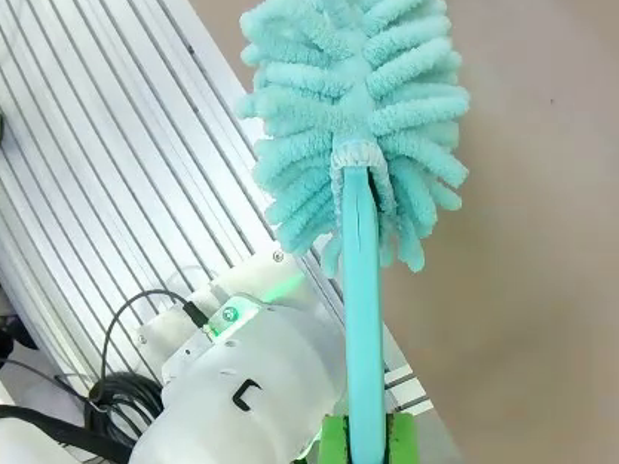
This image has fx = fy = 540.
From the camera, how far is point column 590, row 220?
The scene depth at point column 590, row 220 is 12.9 inches.
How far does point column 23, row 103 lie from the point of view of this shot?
Measured from the camera, point column 23, row 103 is 25.5 inches away.
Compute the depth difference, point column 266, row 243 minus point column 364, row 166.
Point column 266, row 243 sits deeper in the scene than point column 364, row 166, by 17.0 inches.
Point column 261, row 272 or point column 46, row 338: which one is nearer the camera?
Of point column 46, row 338 and point column 261, row 272, the one nearer the lens is point column 261, row 272.
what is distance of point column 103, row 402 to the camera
The image puts point column 103, row 402 at a depth of 27.3 inches.
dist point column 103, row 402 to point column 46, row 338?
Point column 103, row 402 and point column 46, row 338 are 5.4 inches apart.
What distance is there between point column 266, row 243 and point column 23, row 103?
Point column 266, row 243 and point column 23, row 103 are 15.6 inches apart.
